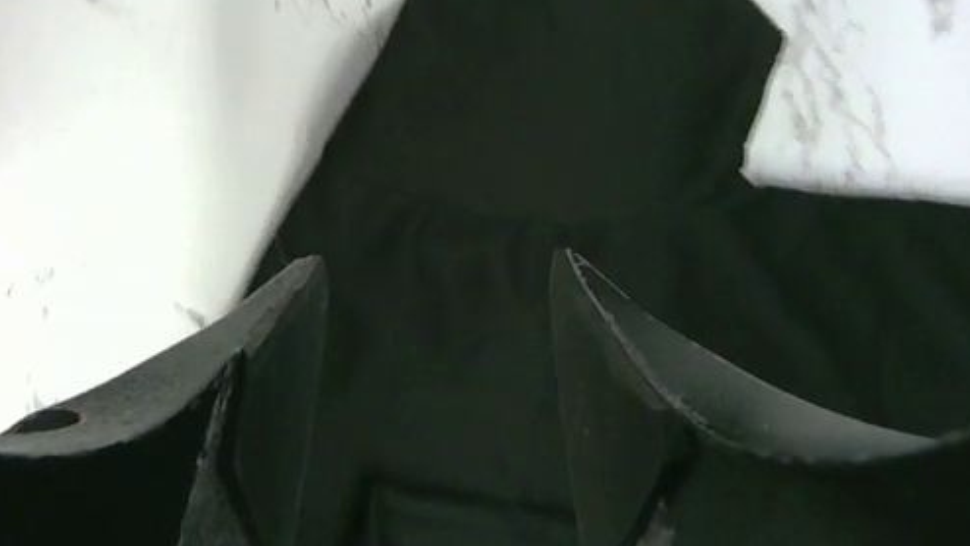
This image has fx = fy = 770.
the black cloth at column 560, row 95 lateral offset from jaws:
Right by 4.7cm
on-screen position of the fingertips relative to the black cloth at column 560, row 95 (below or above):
Below
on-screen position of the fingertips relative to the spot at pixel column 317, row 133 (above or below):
Below
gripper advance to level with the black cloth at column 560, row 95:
13.1cm
